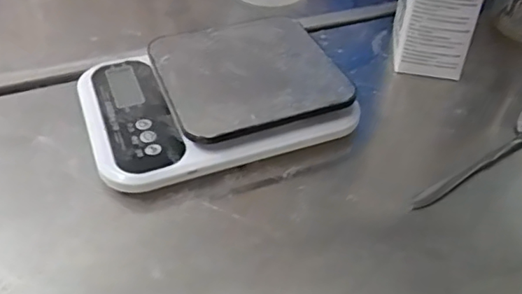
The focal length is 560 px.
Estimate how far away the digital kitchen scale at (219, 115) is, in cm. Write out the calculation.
Endpoints: (91, 149), (350, 79)
True size: about 21.6 cm
Size in the image = sqrt((350 - 91)^2 + (149 - 79)^2) = 268 px
Distance = focal length * true size / size in the image = 560 * 21.6 / 268 = 45.1 cm
